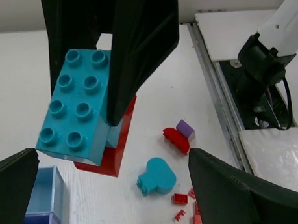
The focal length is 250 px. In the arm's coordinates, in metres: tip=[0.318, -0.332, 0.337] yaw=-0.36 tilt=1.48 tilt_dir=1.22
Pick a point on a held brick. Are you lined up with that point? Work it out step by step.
Held brick: pixel (74, 105)
Where the gripper would land if lowered vertically: (111, 165)
Gap right in the picture ≈ -0.018 m
Gap up in the picture ≈ 0.014 m
Picture right, in the arm's axes = (cos(yaw), sin(yaw)) = (cos(-0.36), sin(-0.36)) = (0.936, -0.352)
Picture up, in the arm's axes = (-sin(yaw), cos(yaw)) = (0.352, 0.936)
Move = gap right × picture right + gap up × picture up = -0.018 × (0.936, -0.352) + 0.014 × (0.352, 0.936) = (-0.012, 0.019) m
New position = tip + move = (0.318, -0.332) + (-0.012, 0.019) = (0.306, -0.313) m
Length of the move = √((-0.012)² + 0.019²) = 0.022 m
Lined up (within 0.02 m)? 0.022 ≥ 0.02, so no
